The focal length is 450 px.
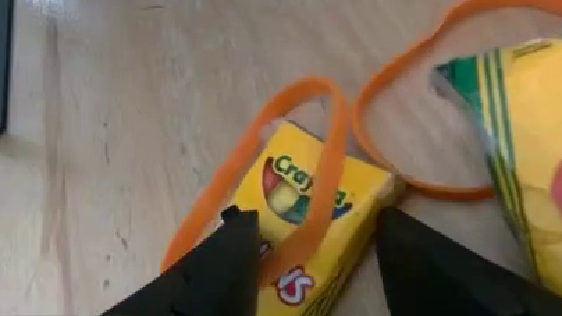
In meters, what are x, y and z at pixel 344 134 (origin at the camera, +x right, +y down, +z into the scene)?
(0.017, -0.007, 0.124)

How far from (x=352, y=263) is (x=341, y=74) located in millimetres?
57

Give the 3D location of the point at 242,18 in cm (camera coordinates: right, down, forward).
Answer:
(-1.4, -5.1, 16.2)

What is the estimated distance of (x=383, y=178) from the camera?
0.359 ft

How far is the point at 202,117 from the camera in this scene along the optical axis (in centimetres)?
15.4

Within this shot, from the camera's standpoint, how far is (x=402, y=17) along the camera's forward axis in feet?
0.436

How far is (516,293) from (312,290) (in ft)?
0.162

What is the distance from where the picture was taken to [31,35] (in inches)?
8.82

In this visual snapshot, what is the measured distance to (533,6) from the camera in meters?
0.117

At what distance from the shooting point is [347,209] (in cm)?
10.9

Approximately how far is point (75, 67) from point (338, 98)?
12.9 cm

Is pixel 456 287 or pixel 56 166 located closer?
pixel 456 287

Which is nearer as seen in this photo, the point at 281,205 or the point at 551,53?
the point at 551,53

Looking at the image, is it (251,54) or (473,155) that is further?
(251,54)

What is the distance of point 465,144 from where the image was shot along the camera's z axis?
11.3cm

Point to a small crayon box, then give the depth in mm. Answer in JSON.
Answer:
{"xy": [301, 209], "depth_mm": 114}

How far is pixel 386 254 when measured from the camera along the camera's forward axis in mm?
98

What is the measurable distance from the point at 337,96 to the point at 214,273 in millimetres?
76
